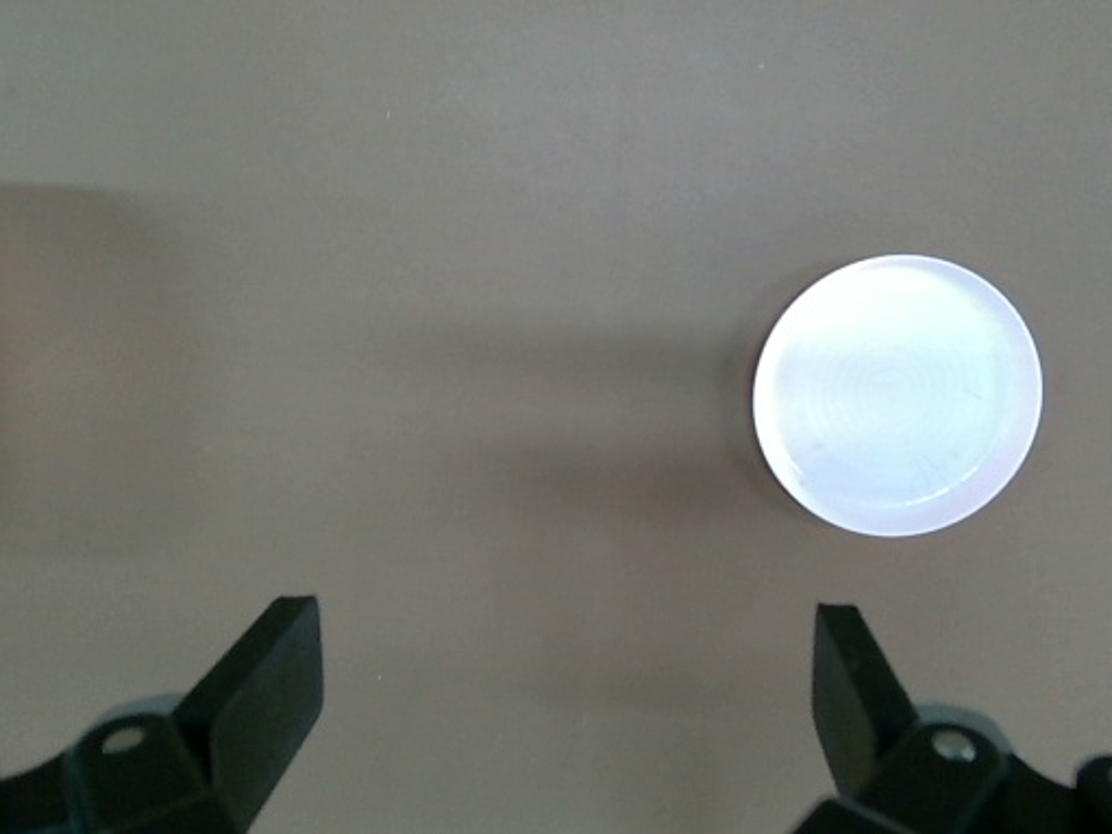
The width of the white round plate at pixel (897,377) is 18.5 cm.
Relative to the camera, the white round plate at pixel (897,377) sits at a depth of 55.2 cm.
